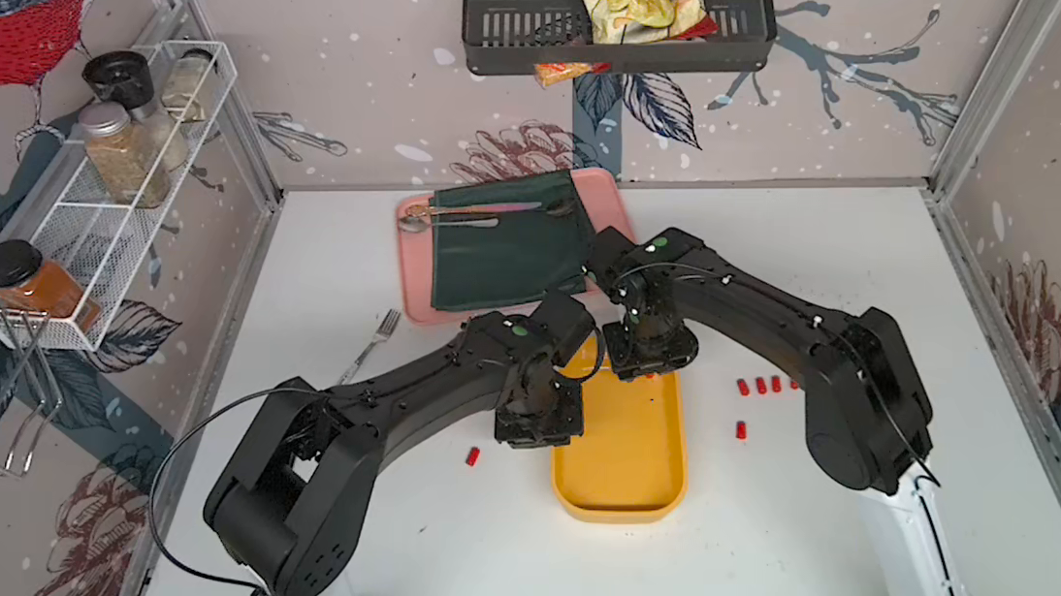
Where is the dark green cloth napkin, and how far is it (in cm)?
(467, 262), 112.2 cm
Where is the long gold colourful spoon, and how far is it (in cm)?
(417, 206), 120.7 cm
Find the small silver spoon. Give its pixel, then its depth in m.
(410, 222), 1.166 m
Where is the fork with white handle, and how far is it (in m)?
(386, 328), 1.052 m
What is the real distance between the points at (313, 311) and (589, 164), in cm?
52.0
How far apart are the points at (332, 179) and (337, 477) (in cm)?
89.4
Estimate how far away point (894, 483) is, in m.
0.581
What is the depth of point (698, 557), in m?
0.843
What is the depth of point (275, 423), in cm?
48.5
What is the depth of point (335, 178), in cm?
126.6
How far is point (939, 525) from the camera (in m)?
0.615
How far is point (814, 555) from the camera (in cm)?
84.0
